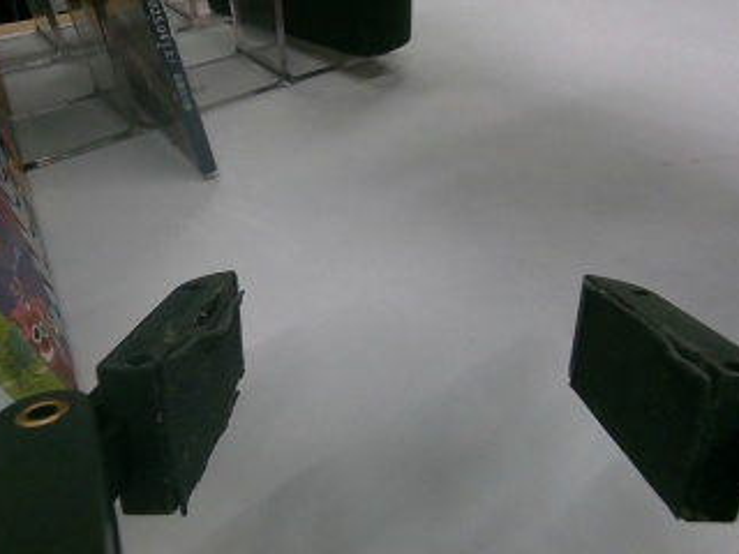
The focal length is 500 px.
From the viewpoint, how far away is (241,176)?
0.24 meters

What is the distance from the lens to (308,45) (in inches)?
14.73

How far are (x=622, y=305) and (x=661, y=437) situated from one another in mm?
23

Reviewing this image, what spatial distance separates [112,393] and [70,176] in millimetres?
214

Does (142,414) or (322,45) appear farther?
(322,45)

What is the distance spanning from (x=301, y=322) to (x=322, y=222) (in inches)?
2.52

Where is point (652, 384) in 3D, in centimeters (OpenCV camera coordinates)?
(4.6, 1.7, 8.2)

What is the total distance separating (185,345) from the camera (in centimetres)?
7.3

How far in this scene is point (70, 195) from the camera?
228 millimetres

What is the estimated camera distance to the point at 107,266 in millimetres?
196

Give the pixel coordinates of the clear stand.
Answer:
(250, 51)

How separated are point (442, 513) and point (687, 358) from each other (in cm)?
8.9

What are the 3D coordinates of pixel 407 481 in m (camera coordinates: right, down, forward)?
(0.011, 0.059, 0.145)

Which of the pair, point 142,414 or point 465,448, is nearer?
point 142,414

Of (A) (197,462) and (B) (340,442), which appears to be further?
(B) (340,442)

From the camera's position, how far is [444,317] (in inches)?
7.80

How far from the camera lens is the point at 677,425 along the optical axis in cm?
7.7

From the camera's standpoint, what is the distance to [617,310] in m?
0.09
